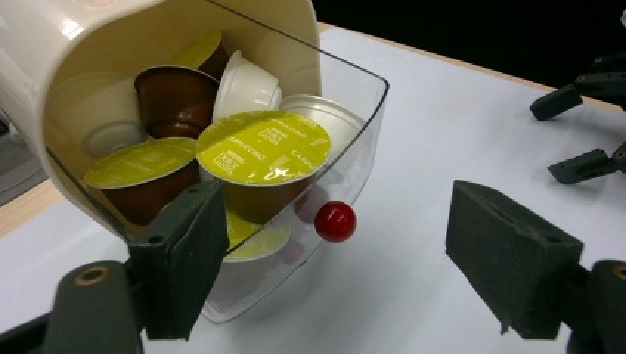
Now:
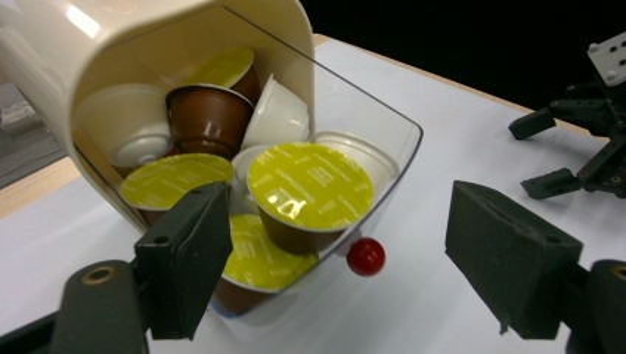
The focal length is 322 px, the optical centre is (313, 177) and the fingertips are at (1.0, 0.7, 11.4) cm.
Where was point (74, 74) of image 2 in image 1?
[45, 76]
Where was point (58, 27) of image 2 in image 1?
[37, 32]
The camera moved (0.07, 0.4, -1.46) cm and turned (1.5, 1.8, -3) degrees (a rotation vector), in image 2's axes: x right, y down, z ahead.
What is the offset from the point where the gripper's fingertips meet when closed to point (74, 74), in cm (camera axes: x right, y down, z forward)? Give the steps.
Match in image 1: (45, 76)
Lens distortion: small
Without the rotation = (45, 76) rotated by (-1.5, -1.8, 3) degrees = (35, 68)
Shift in x = 35 - 74 = -39 px
Pixels from centre = 35 - 313 = -278 px
Depth = (focal length · move right - pixels from centre · move ahead) / shift = (322 · 0.07 - (-278) · (-1.46)) / (-39) = (22.54 - 405.88) / (-39) = -383.34 / (-39) = 9.8 cm
Right of the camera = (x - centre x) · depth / focal length = (74 - 313) · 9.8 / 322 = -7.3 cm
Down from the camera = (y - centre y) · depth / focal length = (74 - 177) · 9.8 / 322 = -3.1 cm
Offset = (right, down, depth) - fingertips = (-7.3, -3.1, 9.8) - (1.0, 0.7, 11.4) = (-8.3, -3.8, -1.6) cm
Would closing now pinch that exact spot? no
